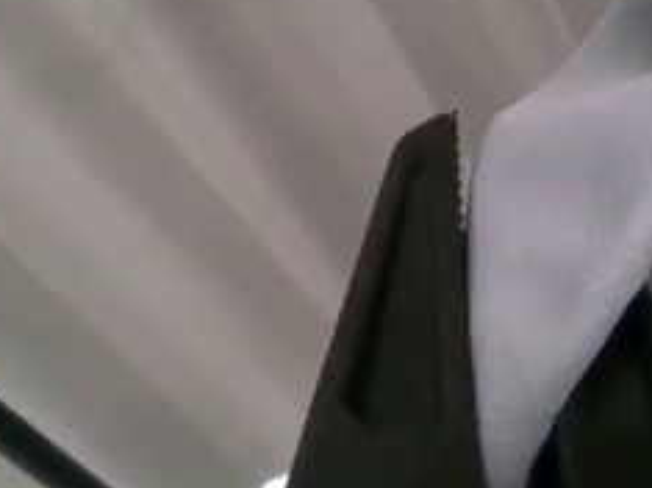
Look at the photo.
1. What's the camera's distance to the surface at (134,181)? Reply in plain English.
Maybe 1.111 meters.
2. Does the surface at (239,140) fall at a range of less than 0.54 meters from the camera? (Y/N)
N.
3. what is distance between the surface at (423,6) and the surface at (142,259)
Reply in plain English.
It's about 0.476 meters.
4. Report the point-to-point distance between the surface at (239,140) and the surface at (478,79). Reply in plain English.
My estimate is 0.326 meters.
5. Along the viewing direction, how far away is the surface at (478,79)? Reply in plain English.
Roughly 1.179 meters from the viewpoint.
